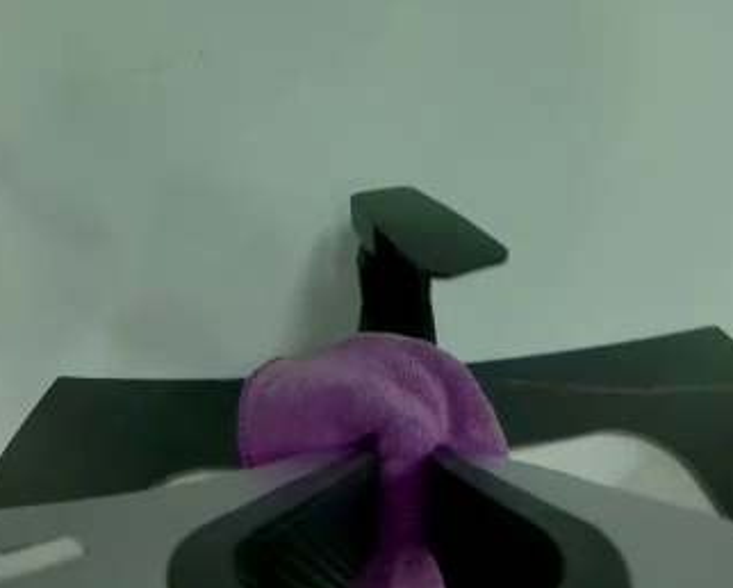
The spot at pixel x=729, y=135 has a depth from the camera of nineteen centimetres.
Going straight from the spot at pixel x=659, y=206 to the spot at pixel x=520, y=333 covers seventeen centimetres.
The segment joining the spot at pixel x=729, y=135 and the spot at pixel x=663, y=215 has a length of ten centimetres.
